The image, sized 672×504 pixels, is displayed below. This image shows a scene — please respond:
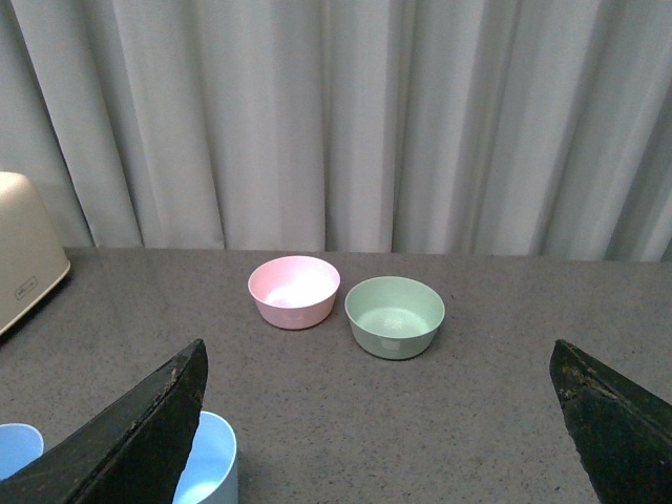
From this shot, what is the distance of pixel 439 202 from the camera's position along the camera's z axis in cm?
68.0

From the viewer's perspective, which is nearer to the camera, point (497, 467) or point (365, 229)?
point (497, 467)

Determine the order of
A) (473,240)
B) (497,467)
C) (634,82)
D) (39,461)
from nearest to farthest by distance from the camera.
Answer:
(39,461)
(497,467)
(634,82)
(473,240)

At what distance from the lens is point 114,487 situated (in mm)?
65

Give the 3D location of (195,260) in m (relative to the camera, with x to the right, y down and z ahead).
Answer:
(-0.230, 0.006, 0.681)

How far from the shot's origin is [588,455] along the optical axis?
8.7 centimetres

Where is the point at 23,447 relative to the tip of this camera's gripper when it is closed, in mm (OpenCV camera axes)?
(-244, 121, 212)

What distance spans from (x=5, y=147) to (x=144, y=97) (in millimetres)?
244

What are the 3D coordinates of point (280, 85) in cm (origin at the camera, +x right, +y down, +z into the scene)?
(-7.6, -23.4, 56.7)

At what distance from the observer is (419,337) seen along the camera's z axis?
1.488 feet

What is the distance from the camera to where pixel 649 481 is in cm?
7.2

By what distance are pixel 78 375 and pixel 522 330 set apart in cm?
53.6

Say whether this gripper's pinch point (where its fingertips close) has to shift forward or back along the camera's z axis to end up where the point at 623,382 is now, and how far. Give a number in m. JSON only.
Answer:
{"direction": "back", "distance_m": 0.019}

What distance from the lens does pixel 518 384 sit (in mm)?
453

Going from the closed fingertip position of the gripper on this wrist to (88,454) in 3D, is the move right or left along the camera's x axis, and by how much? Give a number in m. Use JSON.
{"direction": "left", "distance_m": 0.046}

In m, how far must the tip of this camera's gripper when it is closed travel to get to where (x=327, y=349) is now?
0.414

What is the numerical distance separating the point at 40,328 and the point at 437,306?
0.512 m

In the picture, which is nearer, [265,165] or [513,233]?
[265,165]

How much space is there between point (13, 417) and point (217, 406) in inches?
8.17

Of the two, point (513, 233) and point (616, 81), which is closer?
point (616, 81)

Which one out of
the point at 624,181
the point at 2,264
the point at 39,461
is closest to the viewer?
the point at 39,461

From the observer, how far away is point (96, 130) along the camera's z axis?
601 mm

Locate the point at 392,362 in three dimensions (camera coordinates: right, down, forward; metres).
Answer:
(0.064, 0.122, 0.483)

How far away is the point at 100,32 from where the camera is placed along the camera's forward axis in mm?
561

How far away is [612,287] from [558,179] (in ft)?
0.595

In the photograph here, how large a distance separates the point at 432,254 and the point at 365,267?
4.72 inches

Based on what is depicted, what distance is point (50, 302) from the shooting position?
1.924ft
